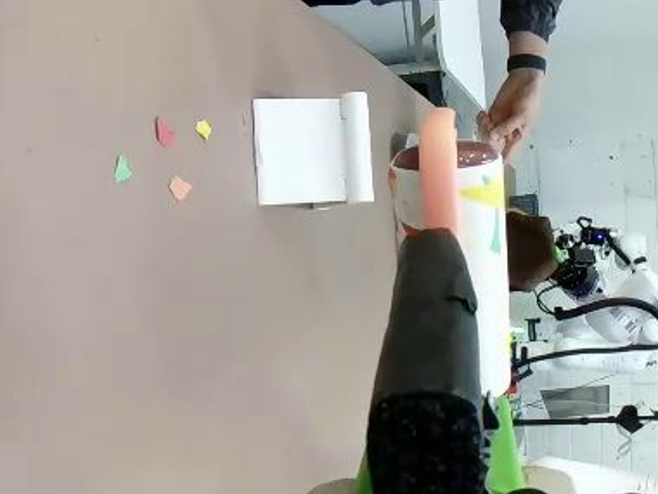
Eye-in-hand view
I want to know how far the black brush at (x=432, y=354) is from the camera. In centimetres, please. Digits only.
10.7

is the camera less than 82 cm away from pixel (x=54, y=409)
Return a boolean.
True

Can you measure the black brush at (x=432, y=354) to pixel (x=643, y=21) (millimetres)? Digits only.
4086

